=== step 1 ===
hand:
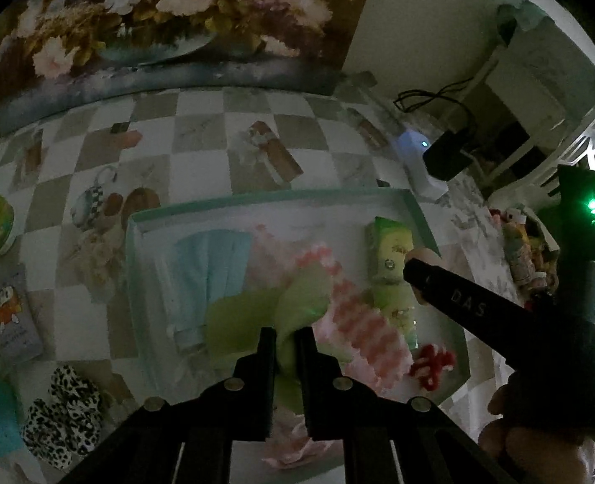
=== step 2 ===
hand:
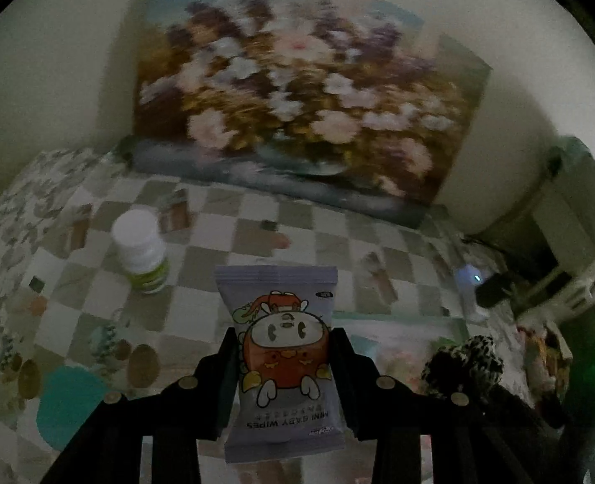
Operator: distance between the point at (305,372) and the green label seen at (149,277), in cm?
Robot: 22.2 centimetres.
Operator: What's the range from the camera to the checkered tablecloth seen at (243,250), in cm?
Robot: 35.7 centimetres.
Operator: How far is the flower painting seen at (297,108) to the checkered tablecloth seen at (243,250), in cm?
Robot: 23.7 centimetres.
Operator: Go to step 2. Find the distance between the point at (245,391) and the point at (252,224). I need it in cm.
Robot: 31.3 centimetres.
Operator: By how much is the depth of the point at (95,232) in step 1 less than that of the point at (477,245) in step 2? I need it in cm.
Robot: 38.2 centimetres.
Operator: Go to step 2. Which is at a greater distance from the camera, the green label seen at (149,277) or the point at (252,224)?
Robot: The point at (252,224).
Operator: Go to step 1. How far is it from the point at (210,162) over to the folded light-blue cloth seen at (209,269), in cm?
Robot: 13.4 centimetres.
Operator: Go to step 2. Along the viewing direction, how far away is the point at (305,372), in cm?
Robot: 10.5 centimetres.
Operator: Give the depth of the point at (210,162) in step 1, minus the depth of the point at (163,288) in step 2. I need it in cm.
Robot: -4.3 centimetres.
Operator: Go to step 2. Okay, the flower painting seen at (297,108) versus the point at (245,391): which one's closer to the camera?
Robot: The point at (245,391).
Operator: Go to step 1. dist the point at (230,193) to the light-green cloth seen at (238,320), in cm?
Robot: 13.2 centimetres.
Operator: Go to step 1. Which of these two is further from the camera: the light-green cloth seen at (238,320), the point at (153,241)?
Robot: The point at (153,241).
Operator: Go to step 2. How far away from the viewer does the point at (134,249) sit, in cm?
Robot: 21.2 centimetres.
